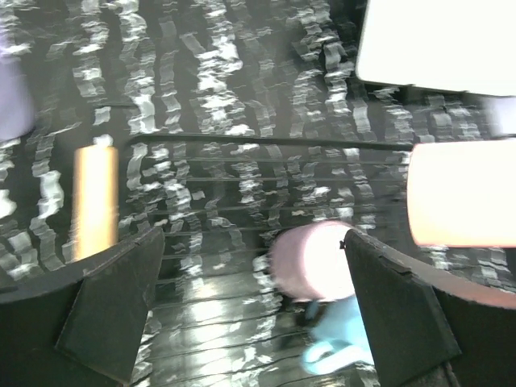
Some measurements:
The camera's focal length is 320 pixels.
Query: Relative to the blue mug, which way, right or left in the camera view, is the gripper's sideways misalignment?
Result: left
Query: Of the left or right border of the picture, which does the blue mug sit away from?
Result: left
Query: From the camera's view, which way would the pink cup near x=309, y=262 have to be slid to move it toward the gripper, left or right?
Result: left
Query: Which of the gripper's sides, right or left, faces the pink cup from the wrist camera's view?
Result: right
